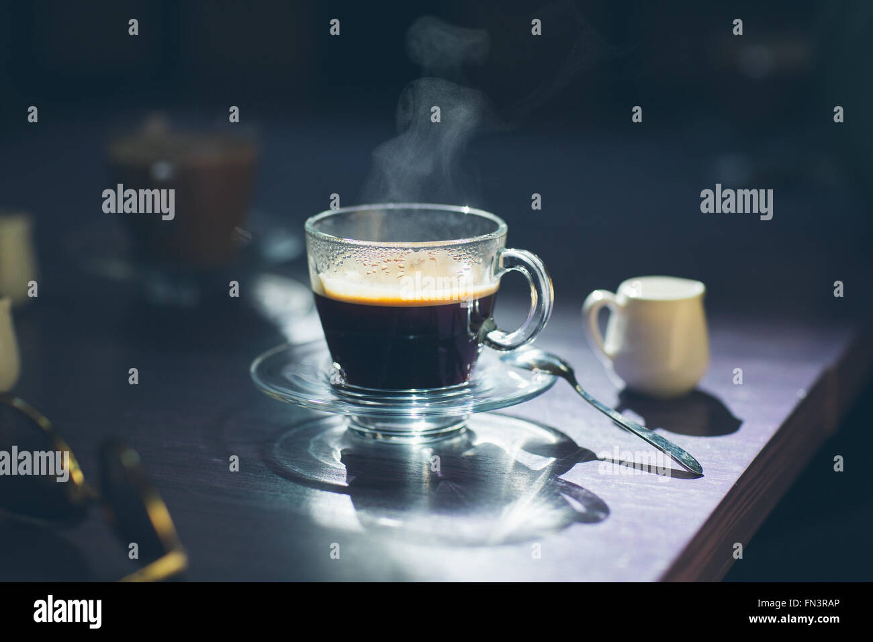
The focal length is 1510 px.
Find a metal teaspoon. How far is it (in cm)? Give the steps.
Position in the image: (624, 422)
Opposite edges: (512, 350), (703, 471)
Apparent size = sqrt((703 - 512)^2 + (471 - 350)^2) = 226 px
Actual size: about 10.3 cm
Distance = focal length * actual size / apparent size = 1510 * 10.3 / 226 = 68.8 cm
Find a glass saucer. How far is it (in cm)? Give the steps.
Position in the image: (392, 407)
Opposite edges: (256, 383), (544, 391)
Apparent size = sqrt((544 - 256)^2 + (391 - 383)^2) = 288 px
Actual size: about 12.7 cm
Distance = focal length * actual size / apparent size = 1510 * 12.7 / 288 = 66.6 cm
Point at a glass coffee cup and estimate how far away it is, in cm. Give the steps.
Position in the image: (416, 293)
Opposite edges: (313, 287), (552, 298)
Apparent size = sqrt((552 - 313)^2 + (298 - 287)^2) = 239 px
Actual size: about 10.6 cm
Distance = focal length * actual size / apparent size = 1510 * 10.6 / 239 = 67.0 cm
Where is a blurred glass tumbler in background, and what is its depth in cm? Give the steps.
Position in the image: (195, 192)
Opposite edges: (154, 122), (220, 266)
Apparent size = sqrt((220 - 154)^2 + (266 - 122)^2) = 158 px
Actual size: about 9.7 cm
Distance = focal length * actual size / apparent size = 1510 * 9.7 / 158 = 92.7 cm
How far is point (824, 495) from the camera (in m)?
0.848
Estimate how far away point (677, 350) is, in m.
0.703
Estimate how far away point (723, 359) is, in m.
0.768
